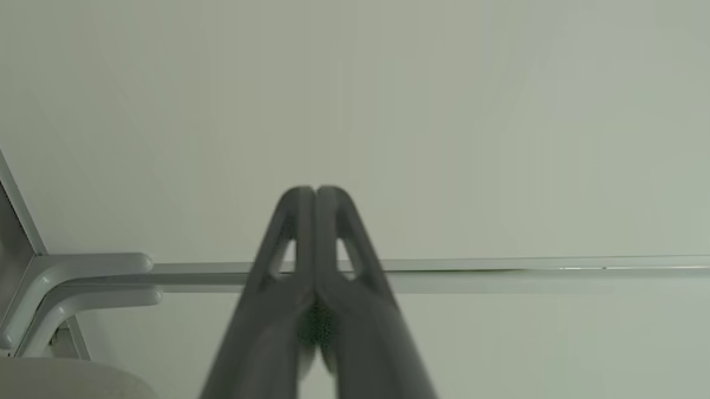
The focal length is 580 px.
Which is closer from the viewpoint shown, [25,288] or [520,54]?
[520,54]

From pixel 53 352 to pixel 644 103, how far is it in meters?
0.97

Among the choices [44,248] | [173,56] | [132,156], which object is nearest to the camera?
[173,56]

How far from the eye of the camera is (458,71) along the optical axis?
2.325 ft

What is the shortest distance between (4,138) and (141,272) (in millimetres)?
286

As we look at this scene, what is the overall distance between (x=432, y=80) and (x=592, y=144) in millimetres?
248

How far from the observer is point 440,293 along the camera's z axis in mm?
942

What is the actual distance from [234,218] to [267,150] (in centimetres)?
13.3

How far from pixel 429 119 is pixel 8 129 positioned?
548 mm

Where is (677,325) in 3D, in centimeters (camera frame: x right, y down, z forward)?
(55.0, 21.3, 100.7)

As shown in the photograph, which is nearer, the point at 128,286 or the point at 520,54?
the point at 520,54

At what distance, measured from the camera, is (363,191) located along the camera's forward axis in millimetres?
807

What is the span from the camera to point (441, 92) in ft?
2.38

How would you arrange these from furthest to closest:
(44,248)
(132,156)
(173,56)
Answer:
(44,248) > (132,156) > (173,56)

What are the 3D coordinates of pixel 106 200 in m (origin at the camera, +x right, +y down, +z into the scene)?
(-0.350, 0.000, 0.805)

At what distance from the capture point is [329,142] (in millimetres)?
765

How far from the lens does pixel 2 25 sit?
63.3 centimetres

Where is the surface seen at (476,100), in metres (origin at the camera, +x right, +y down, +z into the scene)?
(0.157, -0.127, 0.737)

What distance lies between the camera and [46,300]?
0.89 metres

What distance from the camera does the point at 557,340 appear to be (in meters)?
1.02

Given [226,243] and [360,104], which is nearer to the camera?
[360,104]

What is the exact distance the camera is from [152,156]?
763 millimetres

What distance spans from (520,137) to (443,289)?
0.29 m
